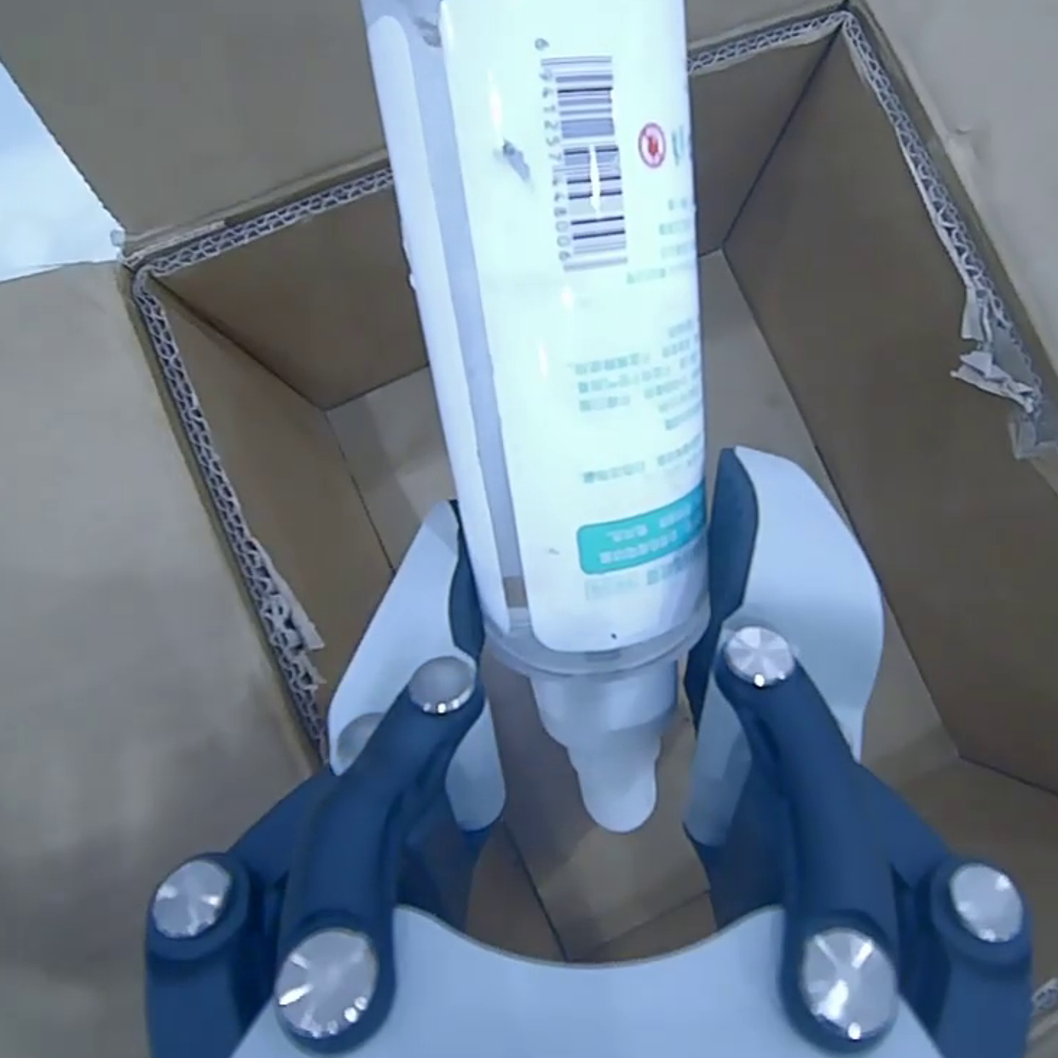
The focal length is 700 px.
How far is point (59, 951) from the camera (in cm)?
14.3
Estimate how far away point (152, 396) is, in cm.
17.5
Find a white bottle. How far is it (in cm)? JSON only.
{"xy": [555, 291], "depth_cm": 8.3}
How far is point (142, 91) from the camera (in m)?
0.157
